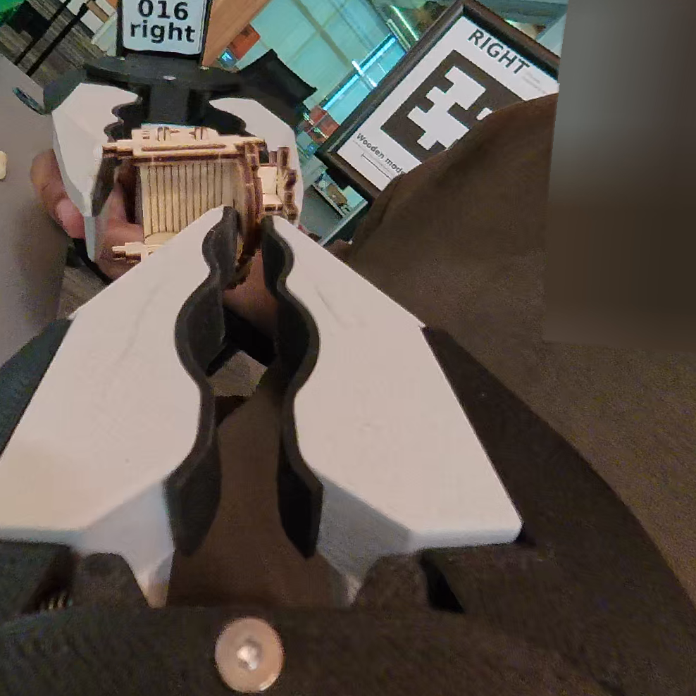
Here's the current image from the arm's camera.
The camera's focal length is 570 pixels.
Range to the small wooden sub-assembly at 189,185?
Approximately 5.5 inches.

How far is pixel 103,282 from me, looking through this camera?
13.1 inches from the camera.

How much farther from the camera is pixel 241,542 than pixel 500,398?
It's 5.1 inches farther away.

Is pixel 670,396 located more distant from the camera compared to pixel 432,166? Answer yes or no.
No.

